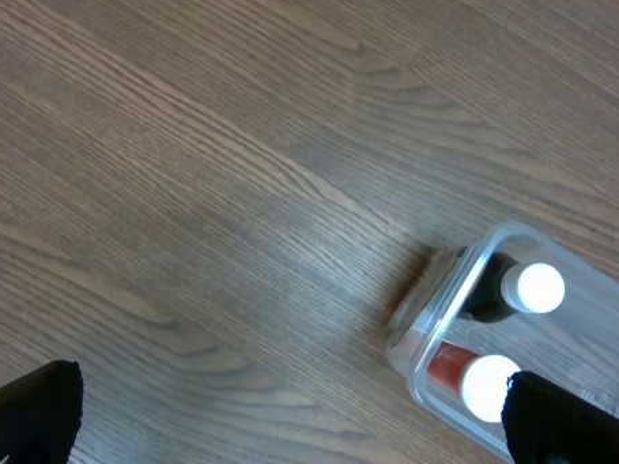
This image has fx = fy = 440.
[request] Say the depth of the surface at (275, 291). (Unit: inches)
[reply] 14.1 in.
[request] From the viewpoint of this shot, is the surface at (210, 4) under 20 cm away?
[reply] No.
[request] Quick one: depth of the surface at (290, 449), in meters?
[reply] 0.349 m.
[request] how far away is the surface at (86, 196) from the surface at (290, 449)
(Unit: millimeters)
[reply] 258 mm.
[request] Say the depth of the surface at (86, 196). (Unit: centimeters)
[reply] 34.4 cm.
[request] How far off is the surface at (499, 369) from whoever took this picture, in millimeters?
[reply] 236 mm.
